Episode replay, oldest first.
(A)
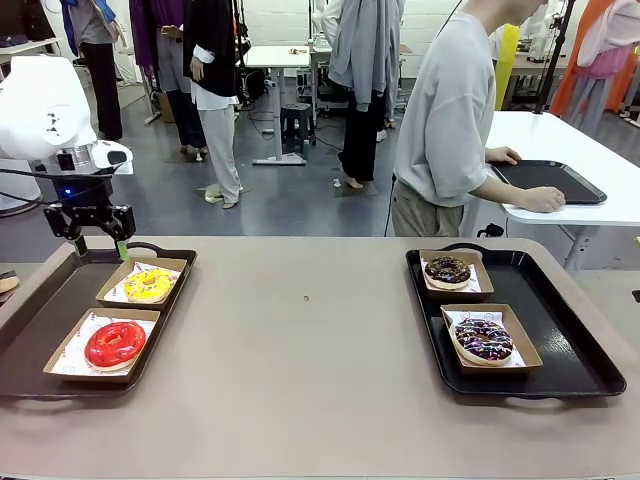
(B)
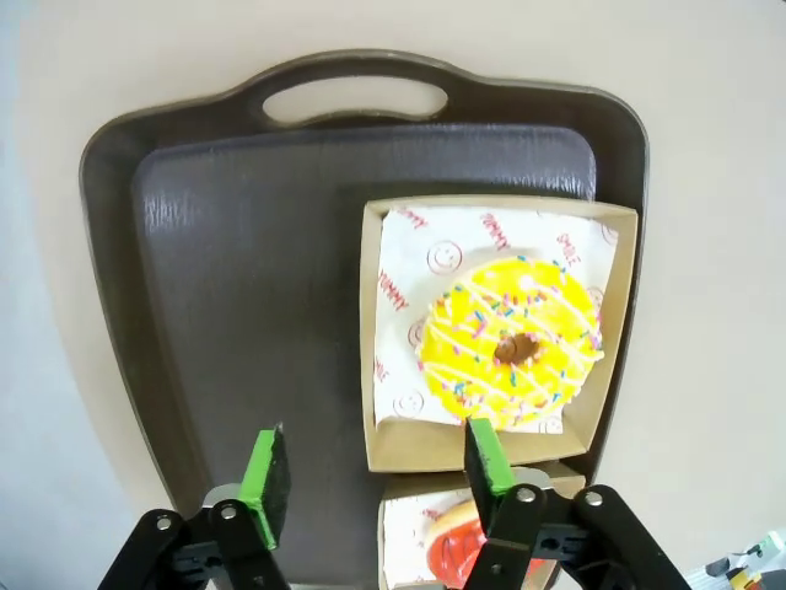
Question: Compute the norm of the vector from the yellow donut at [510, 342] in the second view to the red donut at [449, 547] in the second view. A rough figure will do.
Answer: 15 centimetres or so.

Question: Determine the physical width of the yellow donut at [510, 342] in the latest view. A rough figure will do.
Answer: About 9 centimetres.

